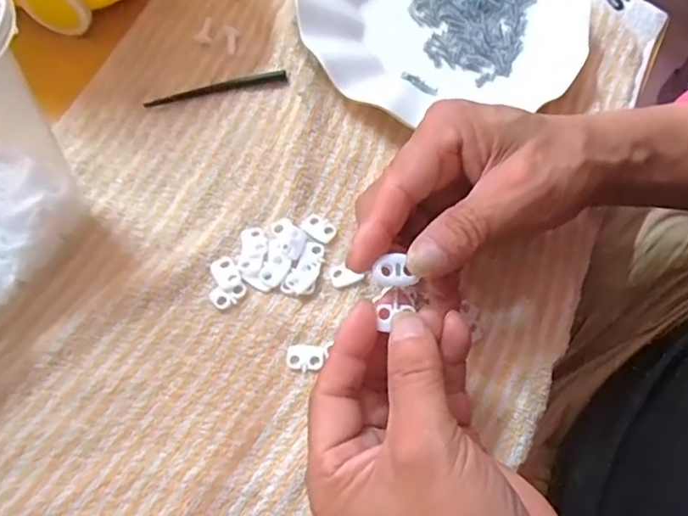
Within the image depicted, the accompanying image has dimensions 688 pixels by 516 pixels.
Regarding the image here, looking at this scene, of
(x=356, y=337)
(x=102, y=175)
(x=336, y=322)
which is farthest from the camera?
(x=102, y=175)

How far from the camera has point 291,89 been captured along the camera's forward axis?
35.9cm

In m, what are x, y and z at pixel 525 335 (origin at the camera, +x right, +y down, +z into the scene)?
(0.098, 0.042, 0.303)

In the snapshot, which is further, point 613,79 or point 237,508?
point 613,79

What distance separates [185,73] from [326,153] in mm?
102

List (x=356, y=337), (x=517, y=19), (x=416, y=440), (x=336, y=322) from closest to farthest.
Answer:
(x=416, y=440)
(x=356, y=337)
(x=336, y=322)
(x=517, y=19)

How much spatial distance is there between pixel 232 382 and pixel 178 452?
0.134ft

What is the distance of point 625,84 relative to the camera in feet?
1.204

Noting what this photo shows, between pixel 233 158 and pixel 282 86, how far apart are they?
0.058m

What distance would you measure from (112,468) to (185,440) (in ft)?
0.113

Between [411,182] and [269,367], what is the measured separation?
12.2 cm

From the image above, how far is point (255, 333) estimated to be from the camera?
305 millimetres

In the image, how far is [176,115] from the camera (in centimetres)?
35.4

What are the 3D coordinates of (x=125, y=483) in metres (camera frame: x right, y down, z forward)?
(-0.102, 0.106, 0.277)

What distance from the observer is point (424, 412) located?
0.209 m

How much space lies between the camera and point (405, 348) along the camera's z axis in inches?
9.12

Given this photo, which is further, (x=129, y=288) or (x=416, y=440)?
(x=129, y=288)

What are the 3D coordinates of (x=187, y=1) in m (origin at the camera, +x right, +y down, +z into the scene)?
(-0.102, -0.169, 0.386)

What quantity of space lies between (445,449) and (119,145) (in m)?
0.258

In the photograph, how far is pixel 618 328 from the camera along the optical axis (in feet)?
1.224

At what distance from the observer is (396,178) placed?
0.254 m

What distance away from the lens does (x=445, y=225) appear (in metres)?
0.249

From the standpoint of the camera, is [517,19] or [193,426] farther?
[517,19]
